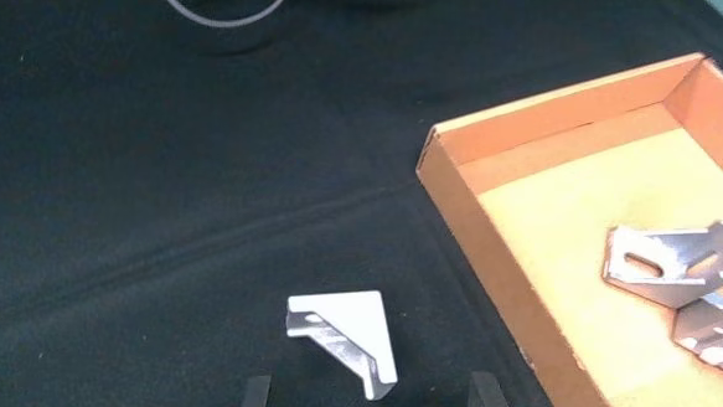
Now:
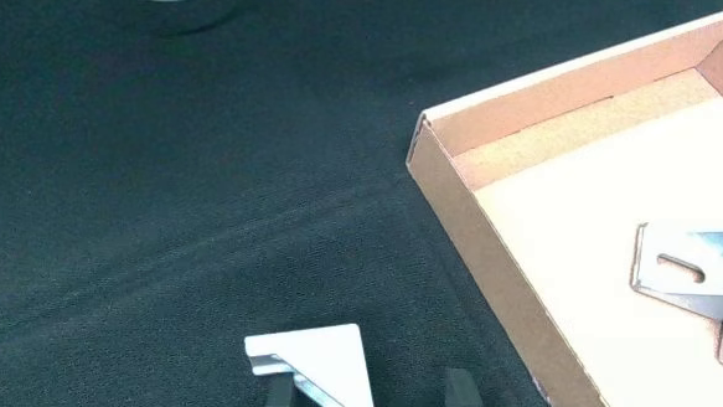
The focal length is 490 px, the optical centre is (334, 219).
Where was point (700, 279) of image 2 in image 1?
[659, 274]
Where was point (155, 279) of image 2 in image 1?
[205, 256]
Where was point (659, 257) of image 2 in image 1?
[626, 255]
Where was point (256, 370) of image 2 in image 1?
[290, 332]
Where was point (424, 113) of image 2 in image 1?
[435, 127]
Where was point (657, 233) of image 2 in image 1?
[625, 236]
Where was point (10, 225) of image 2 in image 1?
[82, 206]
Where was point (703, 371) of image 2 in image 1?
[661, 349]
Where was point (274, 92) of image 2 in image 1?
[305, 107]
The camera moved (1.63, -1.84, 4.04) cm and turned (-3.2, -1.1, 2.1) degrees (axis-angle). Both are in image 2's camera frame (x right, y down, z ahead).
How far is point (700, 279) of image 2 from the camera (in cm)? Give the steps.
Match in image 1: (659, 274)
Lens distortion: small
With the camera's turn undone = (659, 274) rotated by (3.2, 1.1, -2.1) degrees = (673, 235)
Parallax in y = 235 - 279 = -44 px
Pixels from centre = 235 - 219 = 16 px
Depth = (focal length * move down - pixels from centre * move ahead) / parallax = (490 * (-1.84) - 16 * 4.04) / (-44) = (-901.6 - 64.64) / (-44) = -966.24 / (-44) = 22.0 cm
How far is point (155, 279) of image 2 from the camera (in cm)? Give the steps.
Match in image 1: (205, 256)
Lens distortion: small
With the camera's turn undone = (205, 256) rotated by (3.2, 1.1, -2.1) degrees = (216, 233)
Parallax in x = 216 - 155 = 61 px
Pixels from centre = 216 - 334 = -118 px
Depth = (focal length * move right - pixels from centre * move ahead) / parallax = (490 * 1.63 - (-118) * 4.04) / 61 = (798.7 - (-476.72)) / 61 = 1275.42 / 61 = 20.9 cm
